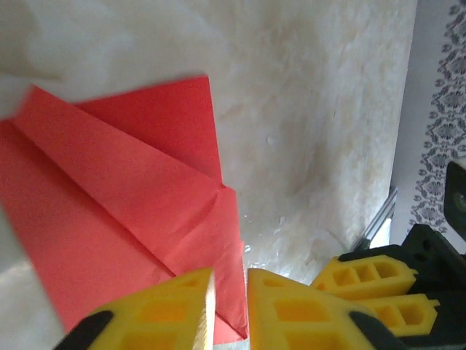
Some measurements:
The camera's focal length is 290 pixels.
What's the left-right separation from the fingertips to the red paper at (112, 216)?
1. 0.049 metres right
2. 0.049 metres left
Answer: 2
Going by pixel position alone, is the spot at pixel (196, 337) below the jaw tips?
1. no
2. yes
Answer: 2
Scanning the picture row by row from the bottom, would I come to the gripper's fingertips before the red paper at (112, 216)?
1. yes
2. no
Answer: 1
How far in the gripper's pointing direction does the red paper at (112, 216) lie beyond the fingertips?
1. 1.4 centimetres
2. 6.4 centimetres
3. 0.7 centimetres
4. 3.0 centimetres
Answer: 4
